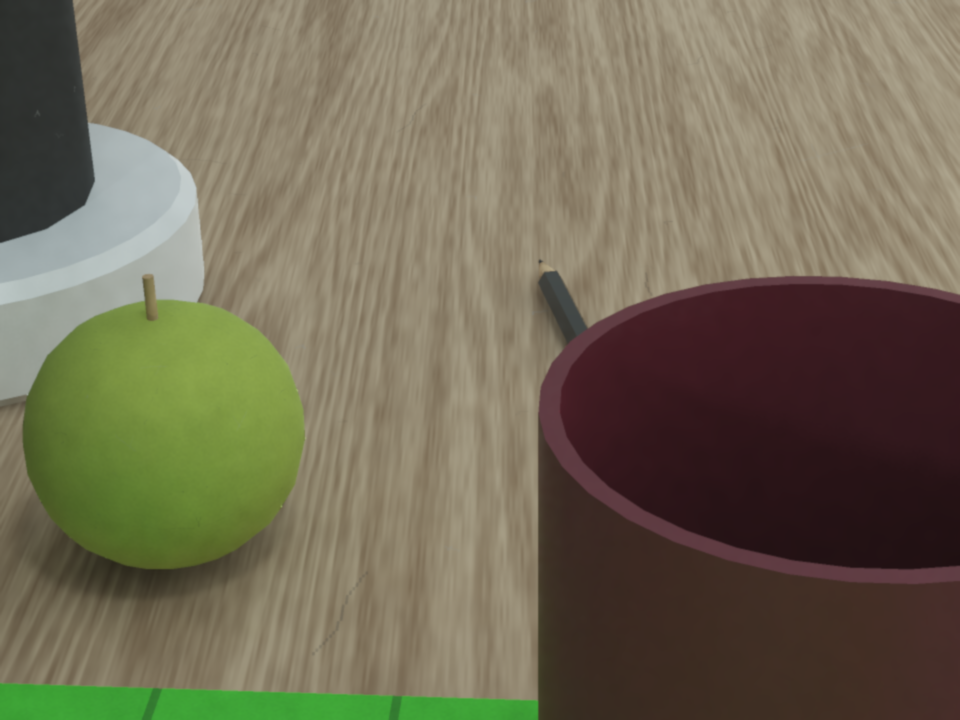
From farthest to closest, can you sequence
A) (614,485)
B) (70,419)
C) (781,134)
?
1. (781,134)
2. (70,419)
3. (614,485)

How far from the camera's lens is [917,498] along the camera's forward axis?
0.298m

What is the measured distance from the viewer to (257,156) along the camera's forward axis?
63.3cm

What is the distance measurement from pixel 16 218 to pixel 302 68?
252mm

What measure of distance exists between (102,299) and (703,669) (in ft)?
0.938

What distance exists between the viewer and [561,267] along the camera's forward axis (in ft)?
1.796

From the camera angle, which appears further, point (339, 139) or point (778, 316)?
point (339, 139)

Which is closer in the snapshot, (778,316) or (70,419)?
(778,316)

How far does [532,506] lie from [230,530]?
78 mm

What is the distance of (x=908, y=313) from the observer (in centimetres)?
28.5

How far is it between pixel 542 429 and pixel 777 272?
30.8cm

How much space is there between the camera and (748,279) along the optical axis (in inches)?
11.34

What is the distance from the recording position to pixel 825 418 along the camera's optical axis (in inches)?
11.71

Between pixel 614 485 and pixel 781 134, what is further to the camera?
pixel 781 134

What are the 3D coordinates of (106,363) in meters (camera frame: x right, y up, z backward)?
(-0.079, -0.001, -0.380)

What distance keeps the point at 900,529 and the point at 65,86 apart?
281 millimetres

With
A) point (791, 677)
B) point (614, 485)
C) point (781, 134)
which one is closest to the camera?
point (791, 677)

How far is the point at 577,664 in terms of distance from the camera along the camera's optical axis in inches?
9.75

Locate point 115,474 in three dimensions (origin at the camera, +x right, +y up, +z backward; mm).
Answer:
(-76, -24, -375)

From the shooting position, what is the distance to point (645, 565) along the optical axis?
227 mm

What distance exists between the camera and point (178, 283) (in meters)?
0.505

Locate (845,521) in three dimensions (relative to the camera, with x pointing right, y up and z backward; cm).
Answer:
(6.2, -2.7, -30.6)

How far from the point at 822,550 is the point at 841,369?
3.5 centimetres
